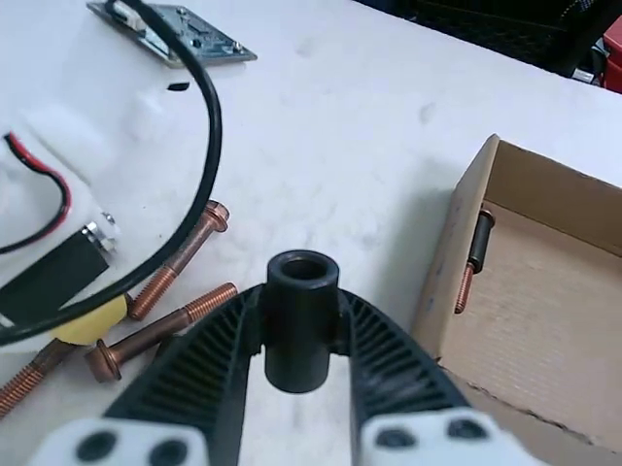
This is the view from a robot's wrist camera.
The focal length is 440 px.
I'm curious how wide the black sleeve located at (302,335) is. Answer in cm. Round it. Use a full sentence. In reality, the black sleeve located at (302,335) is 2 cm wide.
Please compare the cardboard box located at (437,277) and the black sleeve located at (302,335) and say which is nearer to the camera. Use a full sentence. Between the cardboard box located at (437,277) and the black sleeve located at (302,335), the one more in the foreground is the black sleeve.
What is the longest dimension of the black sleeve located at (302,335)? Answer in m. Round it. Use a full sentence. In the real world, the longest dimension of the black sleeve located at (302,335) is about 0.04 m.
